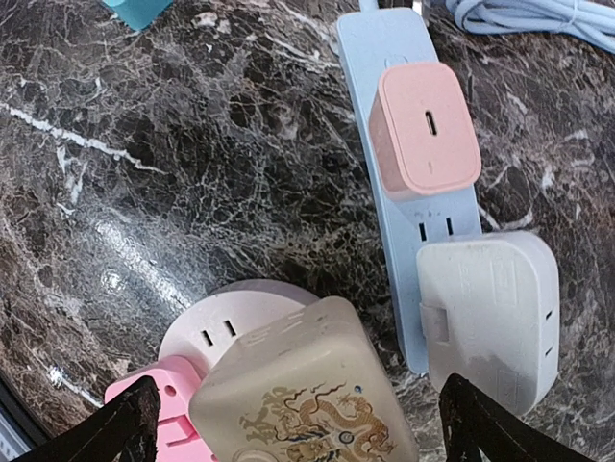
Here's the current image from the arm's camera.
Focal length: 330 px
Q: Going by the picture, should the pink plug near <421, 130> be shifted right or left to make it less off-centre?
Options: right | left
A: left
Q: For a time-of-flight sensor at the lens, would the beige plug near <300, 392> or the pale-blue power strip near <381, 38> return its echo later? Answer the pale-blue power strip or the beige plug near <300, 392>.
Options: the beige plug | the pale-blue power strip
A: the pale-blue power strip
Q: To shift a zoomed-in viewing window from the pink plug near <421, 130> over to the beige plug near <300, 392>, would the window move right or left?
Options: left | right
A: left
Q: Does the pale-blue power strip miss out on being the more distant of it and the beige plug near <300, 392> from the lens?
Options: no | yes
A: no
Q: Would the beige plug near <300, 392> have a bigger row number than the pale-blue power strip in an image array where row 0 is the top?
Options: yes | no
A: yes
